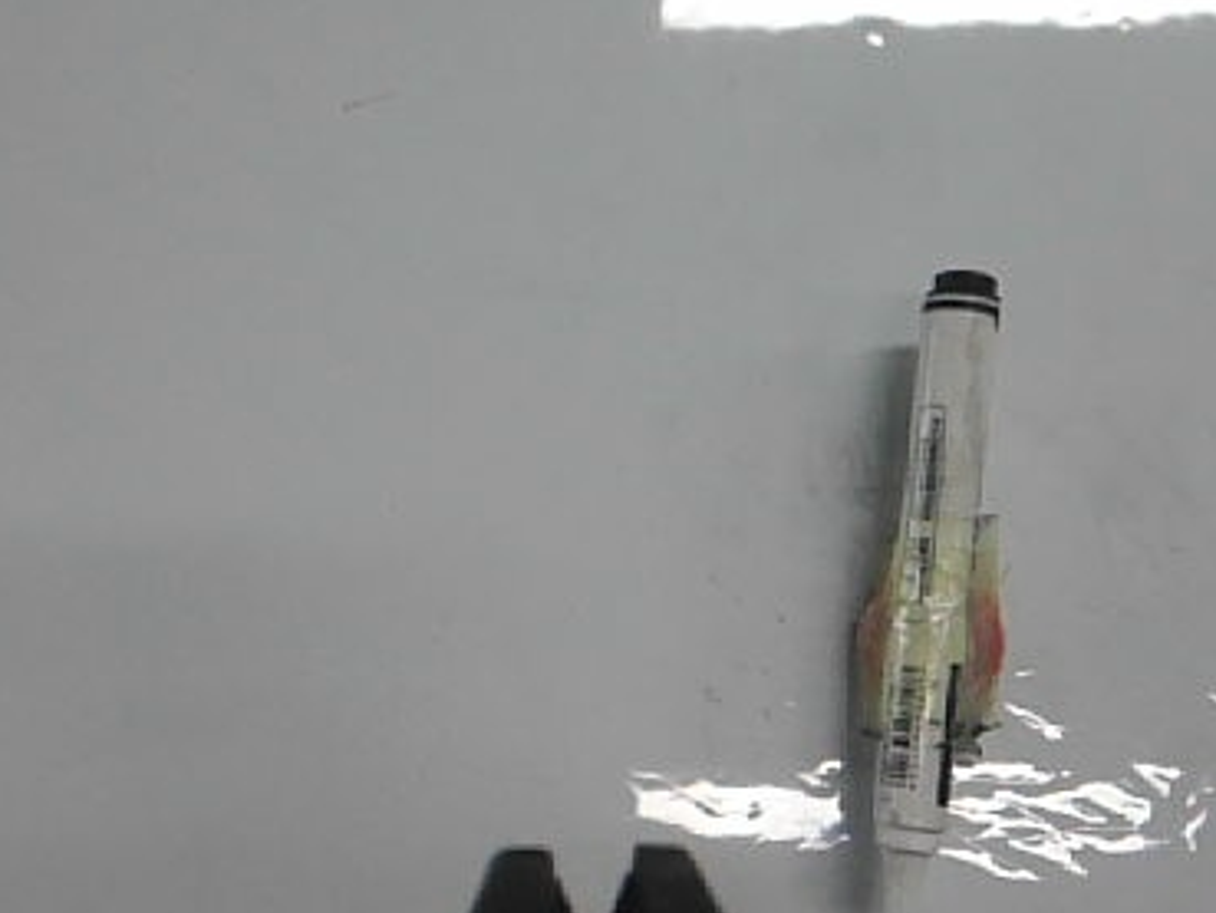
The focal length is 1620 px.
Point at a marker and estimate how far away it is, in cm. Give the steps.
Pixel: (930, 627)
Edge pixels: (926, 298), (936, 849)
Size in the image = √((936 - 926)² + (849 - 298)²) = 551 px
Real size ≈ 10.8 cm
Depth = focal length × real size / size in the image = 1620 × 10.8 / 551 = 31.8 cm
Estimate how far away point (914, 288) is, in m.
0.350
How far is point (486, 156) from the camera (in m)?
0.352
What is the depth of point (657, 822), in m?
0.336
